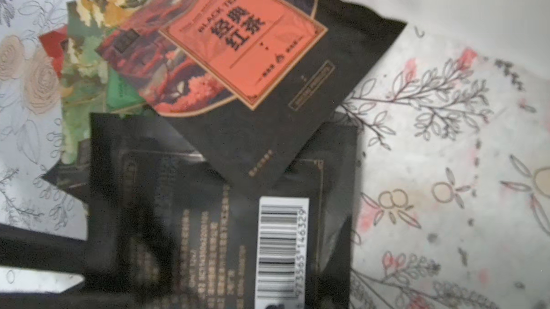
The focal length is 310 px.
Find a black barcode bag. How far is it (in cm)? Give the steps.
Position in the image: (213, 253)
Edges: (88, 246), (350, 257)
Apparent span = sqrt((350 - 88)^2 + (257 - 246)^2) = 262 px
Physical span ≈ 8.8 cm
Distance = focal length * physical span / apparent span = 310 * 8.8 / 262 = 10.4 cm
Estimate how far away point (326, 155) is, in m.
0.10
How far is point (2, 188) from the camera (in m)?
0.17
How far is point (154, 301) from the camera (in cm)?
10.2
